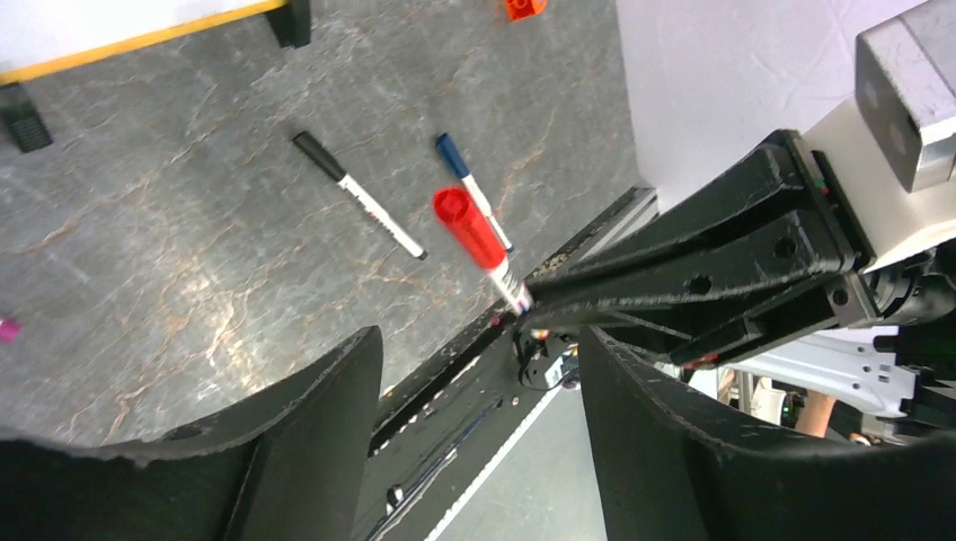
Question: If tape were laid horizontally from the left edge of the picture, which would it reach only using more tape, the white marker at [310, 147] or the pink-tipped marker at [8, 326]?
Answer: the white marker

Question: Suppose the red marker at [456, 209] is to be moved into the pink-tipped marker at [8, 326]'s column of the photo. Is the needed shift toward the right?
Answer: no

Question: Which way, rightward or leftward in the camera's view, must the white marker at [310, 147] be slid to knock into the red marker at [456, 209]?
Answer: rightward

Question: Suppose a depth sensor's output is colored so far things are bright and near things are dark. Which of the red marker at [456, 209] or the white marker at [310, 147] shows up darker?
Answer: the red marker

Question: Does the pink-tipped marker at [8, 326] miss out on being the more distant of it and the white marker at [310, 147] from the lens?
Answer: yes

Question: In OpenGL-style texture coordinates with v = 0 at the bottom of the image, which has the greater v, the white marker at [310, 147] or the pink-tipped marker at [8, 326]?
Answer: the white marker

